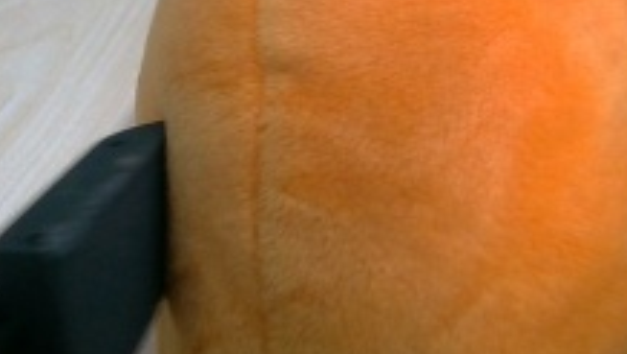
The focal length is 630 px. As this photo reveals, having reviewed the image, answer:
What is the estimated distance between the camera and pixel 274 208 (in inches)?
2.86

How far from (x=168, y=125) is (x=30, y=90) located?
0.130 metres

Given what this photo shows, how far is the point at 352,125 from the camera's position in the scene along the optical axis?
71 mm

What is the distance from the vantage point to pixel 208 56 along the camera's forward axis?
78 mm

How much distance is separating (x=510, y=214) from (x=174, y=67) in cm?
4.6

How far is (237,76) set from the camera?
7.5cm

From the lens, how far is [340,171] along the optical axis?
0.071m

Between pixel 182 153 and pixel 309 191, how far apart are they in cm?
1.9

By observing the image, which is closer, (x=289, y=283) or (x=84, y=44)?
(x=289, y=283)

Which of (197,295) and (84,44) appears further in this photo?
(84,44)

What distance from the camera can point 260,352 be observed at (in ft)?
0.242

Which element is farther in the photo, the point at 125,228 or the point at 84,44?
the point at 84,44

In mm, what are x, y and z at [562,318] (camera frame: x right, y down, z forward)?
(29, 16, 73)

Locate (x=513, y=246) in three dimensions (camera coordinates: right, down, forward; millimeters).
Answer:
(23, 8, 71)

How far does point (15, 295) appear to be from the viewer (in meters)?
0.064

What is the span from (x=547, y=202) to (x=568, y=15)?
0.025 metres

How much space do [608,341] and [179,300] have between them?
5.4cm

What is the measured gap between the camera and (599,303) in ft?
0.248

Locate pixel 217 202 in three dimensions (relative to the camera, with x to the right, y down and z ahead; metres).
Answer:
(-0.011, 0.003, 0.077)

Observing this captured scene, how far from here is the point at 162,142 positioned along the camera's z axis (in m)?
0.085
